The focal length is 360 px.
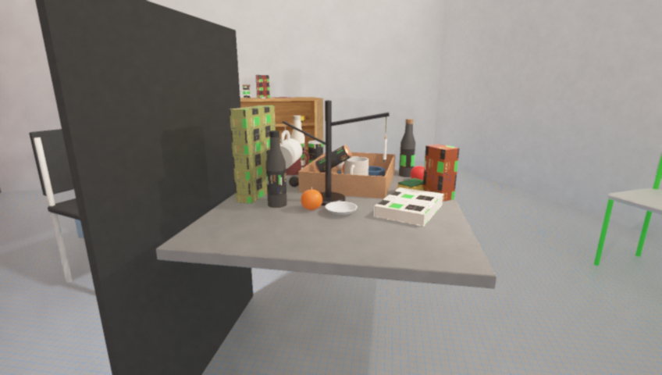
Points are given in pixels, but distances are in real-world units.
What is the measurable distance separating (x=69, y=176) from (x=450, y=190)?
200.5cm

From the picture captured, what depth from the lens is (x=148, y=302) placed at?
106.6 cm

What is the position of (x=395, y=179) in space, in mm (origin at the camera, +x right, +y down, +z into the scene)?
(257, -33, 1439)

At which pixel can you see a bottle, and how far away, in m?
[407,150], 1.437 m

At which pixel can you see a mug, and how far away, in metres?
[290, 149], 1.133 metres

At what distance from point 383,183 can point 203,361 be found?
3.256 ft

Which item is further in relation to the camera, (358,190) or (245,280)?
(245,280)

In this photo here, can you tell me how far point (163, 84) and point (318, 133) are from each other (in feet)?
5.175

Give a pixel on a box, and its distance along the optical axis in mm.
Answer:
(440, 170), 1144 mm

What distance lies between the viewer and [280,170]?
1.081 meters

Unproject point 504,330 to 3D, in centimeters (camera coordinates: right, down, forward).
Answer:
(79.7, 65.8, 165.8)

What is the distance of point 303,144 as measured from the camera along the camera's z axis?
62.07 inches

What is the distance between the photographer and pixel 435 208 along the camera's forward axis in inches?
42.00

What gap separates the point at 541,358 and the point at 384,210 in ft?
3.526

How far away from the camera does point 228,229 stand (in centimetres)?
94.7

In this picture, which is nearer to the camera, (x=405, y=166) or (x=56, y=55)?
(x=56, y=55)

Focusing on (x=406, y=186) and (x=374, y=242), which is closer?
(x=374, y=242)

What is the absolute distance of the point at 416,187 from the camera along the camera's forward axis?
4.027ft

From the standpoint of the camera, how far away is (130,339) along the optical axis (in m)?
0.997

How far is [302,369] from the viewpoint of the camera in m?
1.430
